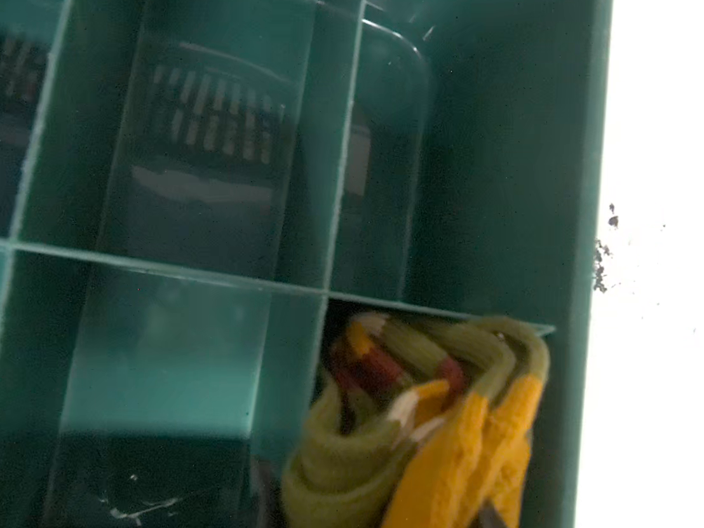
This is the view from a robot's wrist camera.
Find the depth of the green tray seen at (579, 145). (in inches) 4.3 in
How far apart are the green tray seen at (579, 145) and the socks seen at (395, 440) in real space, point to point? (in inches) 3.3 in
depth of point (431, 110)
(in inches) 7.1 in
Out of point (561, 253) and the socks seen at (395, 440), which is closer in? the socks seen at (395, 440)
Which is nearer in depth, point (553, 108) or point (164, 314)? point (553, 108)
